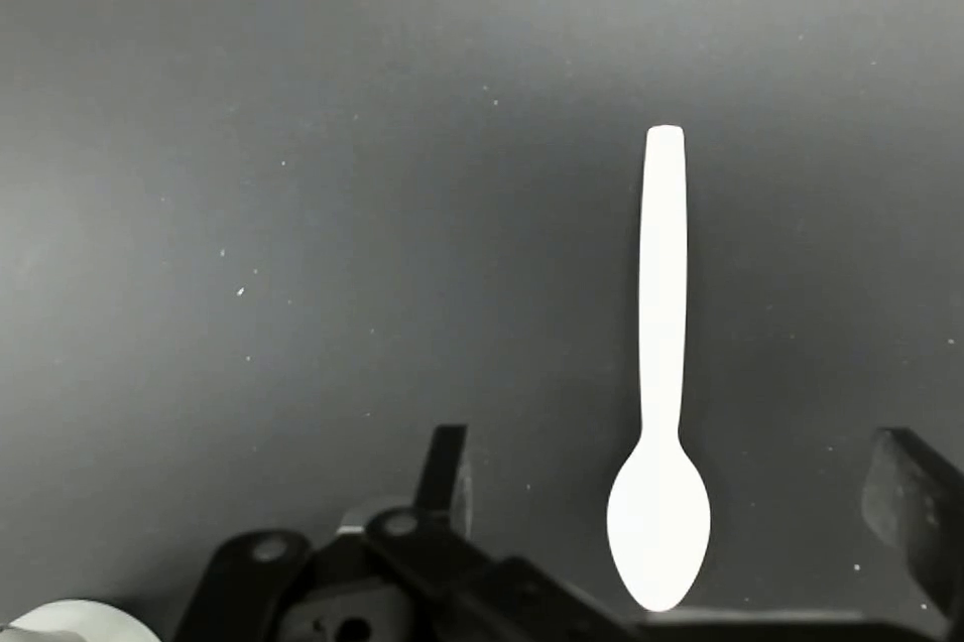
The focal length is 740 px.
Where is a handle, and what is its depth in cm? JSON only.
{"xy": [663, 238], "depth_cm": 21.6}
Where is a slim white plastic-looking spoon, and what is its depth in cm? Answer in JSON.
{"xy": [657, 505], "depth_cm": 22.9}
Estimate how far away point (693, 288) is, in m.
0.222
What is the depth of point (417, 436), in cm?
24.1
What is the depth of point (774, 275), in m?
0.219
